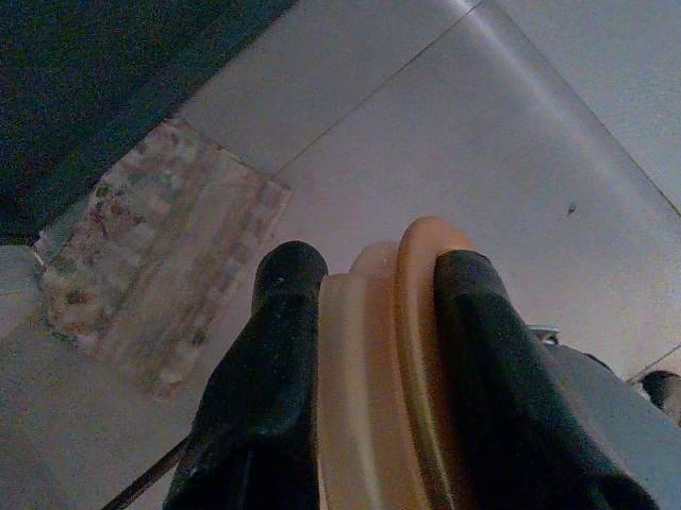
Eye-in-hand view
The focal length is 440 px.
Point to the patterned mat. [160, 256]
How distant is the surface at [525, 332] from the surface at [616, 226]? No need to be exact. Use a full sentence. distance from the surface at [616, 226] to the surface at [525, 332] is roughly 69 cm
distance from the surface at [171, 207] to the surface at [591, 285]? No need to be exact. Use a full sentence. The segment joining the surface at [171, 207] and the surface at [591, 285] has a length of 67 cm.
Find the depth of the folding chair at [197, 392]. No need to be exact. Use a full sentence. No folding chair in view, so I can't say.
